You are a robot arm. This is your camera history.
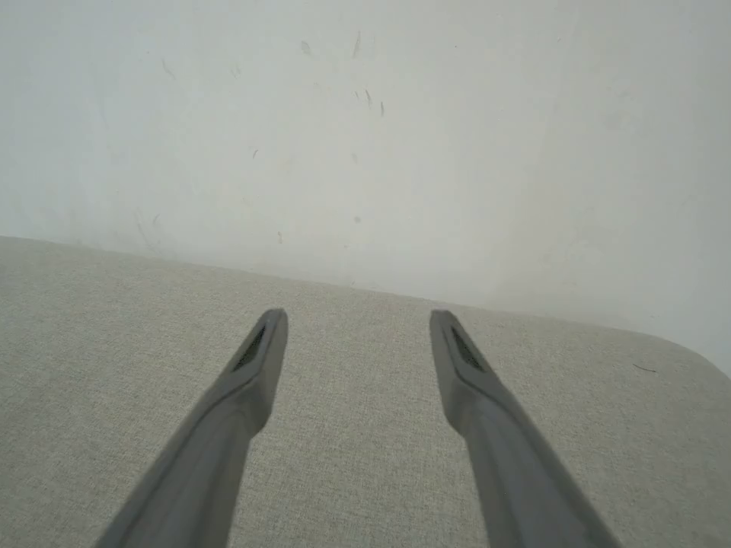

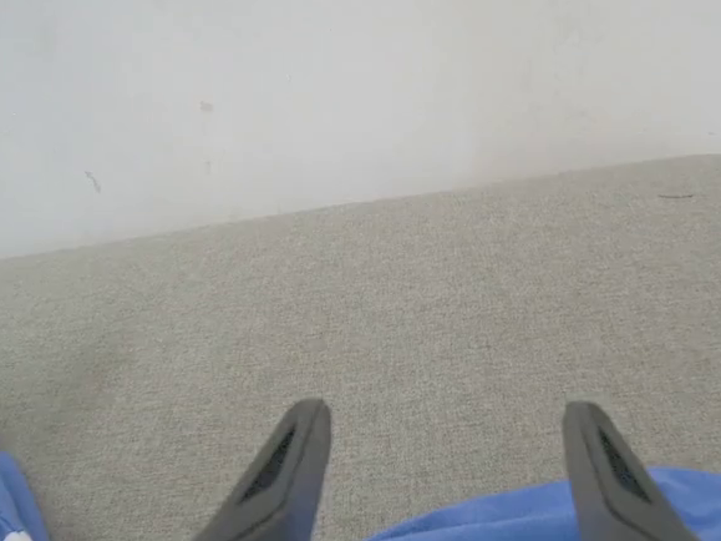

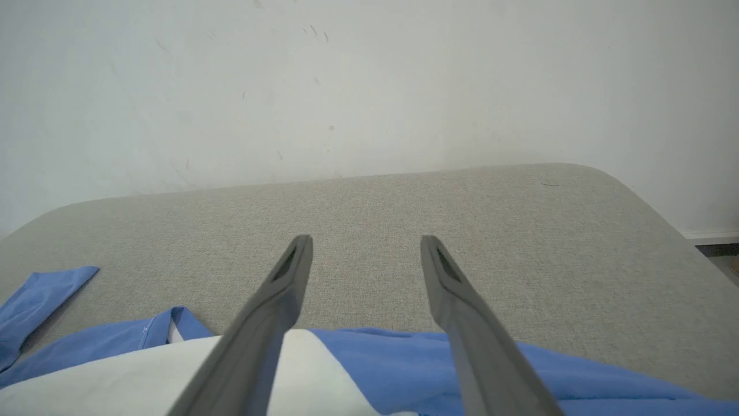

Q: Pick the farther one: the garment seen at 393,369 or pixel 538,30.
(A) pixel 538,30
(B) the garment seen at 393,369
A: A
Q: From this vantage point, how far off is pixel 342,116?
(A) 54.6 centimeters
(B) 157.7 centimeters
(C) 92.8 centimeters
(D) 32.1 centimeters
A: A
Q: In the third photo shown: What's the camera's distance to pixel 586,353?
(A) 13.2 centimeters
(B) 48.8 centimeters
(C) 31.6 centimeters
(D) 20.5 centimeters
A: D
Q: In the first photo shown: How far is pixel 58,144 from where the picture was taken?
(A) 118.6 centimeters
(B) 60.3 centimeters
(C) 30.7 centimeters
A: B
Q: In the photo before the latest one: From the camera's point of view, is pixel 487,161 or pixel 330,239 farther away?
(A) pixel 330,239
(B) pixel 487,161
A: B
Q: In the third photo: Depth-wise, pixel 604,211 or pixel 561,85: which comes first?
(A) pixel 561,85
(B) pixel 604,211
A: B
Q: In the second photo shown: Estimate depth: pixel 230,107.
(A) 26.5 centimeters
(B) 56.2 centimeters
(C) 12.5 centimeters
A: B
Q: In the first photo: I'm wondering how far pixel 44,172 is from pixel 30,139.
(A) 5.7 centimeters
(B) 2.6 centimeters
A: A
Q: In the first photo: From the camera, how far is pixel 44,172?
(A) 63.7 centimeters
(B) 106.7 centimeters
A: A
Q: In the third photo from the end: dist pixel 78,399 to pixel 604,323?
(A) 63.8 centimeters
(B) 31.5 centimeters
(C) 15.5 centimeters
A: A
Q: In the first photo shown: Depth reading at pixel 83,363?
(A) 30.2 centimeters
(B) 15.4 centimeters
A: A
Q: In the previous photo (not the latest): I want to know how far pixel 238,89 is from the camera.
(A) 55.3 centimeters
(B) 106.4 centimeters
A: A
